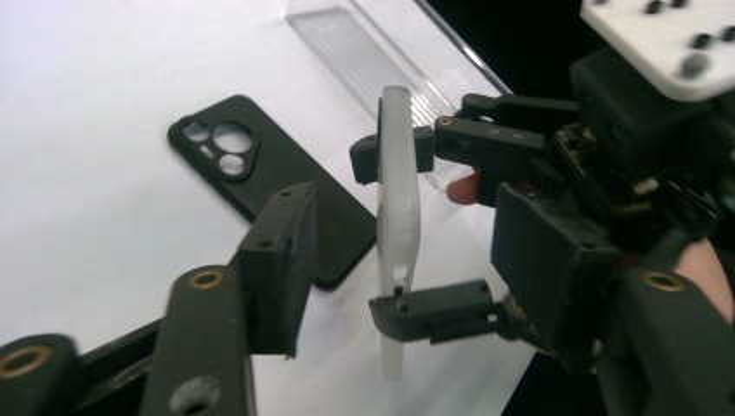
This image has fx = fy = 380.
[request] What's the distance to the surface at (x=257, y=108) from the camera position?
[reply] ~30.4 centimeters
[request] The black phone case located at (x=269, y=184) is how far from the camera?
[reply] ~27.4 centimeters
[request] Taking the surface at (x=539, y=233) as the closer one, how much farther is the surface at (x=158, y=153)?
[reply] ~17.3 centimeters
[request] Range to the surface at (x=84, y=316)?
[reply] ~19.7 centimeters
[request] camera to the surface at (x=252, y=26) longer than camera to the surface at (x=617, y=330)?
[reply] yep
